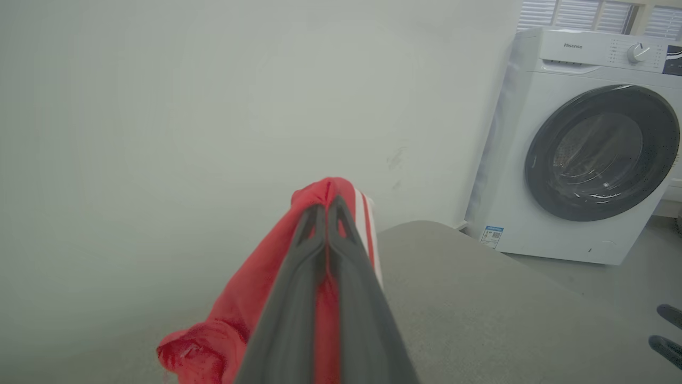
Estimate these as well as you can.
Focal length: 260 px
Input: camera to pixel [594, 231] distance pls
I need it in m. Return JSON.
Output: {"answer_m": 1.082}
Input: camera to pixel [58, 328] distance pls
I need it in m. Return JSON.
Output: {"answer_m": 0.419}
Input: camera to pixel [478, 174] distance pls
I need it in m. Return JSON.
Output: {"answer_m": 1.151}
